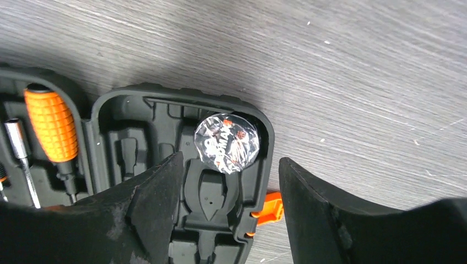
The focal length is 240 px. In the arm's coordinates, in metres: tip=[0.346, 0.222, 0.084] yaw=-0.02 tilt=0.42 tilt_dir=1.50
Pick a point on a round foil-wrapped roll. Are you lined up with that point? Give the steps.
Round foil-wrapped roll: at (226, 134)
Going straight down, the gripper lands at: (229, 129)
Gap right in the picture ≈ -0.003 m
Gap up in the picture ≈ -0.004 m
Picture right, in the arm's axes = (cos(yaw), sin(yaw)) = (cos(-0.02), sin(-0.02)) = (1.000, -0.020)
Picture up, in the arm's axes = (-sin(yaw), cos(yaw)) = (0.020, 1.000)
Move = gap right × picture right + gap up × picture up = -0.003 × (1.000, -0.020) + (-0.004) × (0.020, 1.000) = (-0.003, -0.004) m
Goal = tip + move = (0.346, 0.222) + (-0.003, -0.004) = (0.343, 0.218) m
Distance to move = √((-0.003)² + (-0.004)²) = 0.005 m
Lined up (within 0.02 m)? 0.005 < 0.02, so yes
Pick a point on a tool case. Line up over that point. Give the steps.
Tool case: at (136, 126)
Going straight down, the gripper lands at: (229, 129)
Gap right in the picture ≈ -0.079 m
Gap up in the picture ≈ -0.004 m
Picture right, in the arm's axes = (cos(yaw), sin(yaw)) = (cos(-0.02), sin(-0.02)) = (1.000, -0.020)
Picture up, in the arm's axes = (-sin(yaw), cos(yaw)) = (0.020, 1.000)
Move = gap right × picture right + gap up × picture up = -0.079 × (1.000, -0.020) + (-0.004) × (0.020, 1.000) = (-0.079, -0.002) m
Goal = tip + move = (0.346, 0.222) + (-0.079, -0.002) = (0.267, 0.220) m
Distance to move = √((-0.079)² + (-0.002)²) = 0.079 m
Lined up to begin with (within 0.02 m)? 0.079 ≥ 0.02, so no
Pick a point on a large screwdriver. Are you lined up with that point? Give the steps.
Large screwdriver: at (49, 112)
Going straight down, the gripper lands at: (229, 129)
Gap right in the picture ≈ -0.133 m
Gap up in the picture ≈ 0.017 m
Picture right, in the arm's axes = (cos(yaw), sin(yaw)) = (cos(-0.02), sin(-0.02)) = (1.000, -0.020)
Picture up, in the arm's axes = (-sin(yaw), cos(yaw)) = (0.020, 1.000)
Move = gap right × picture right + gap up × picture up = -0.133 × (1.000, -0.020) + 0.017 × (0.020, 1.000) = (-0.133, 0.020) m
Goal = tip + move = (0.346, 0.222) + (-0.133, 0.020) = (0.213, 0.242) m
Distance to move = √((-0.133)² + 0.020²) = 0.134 m
Lined up (within 0.02 m)? 0.134 ≥ 0.02, so no
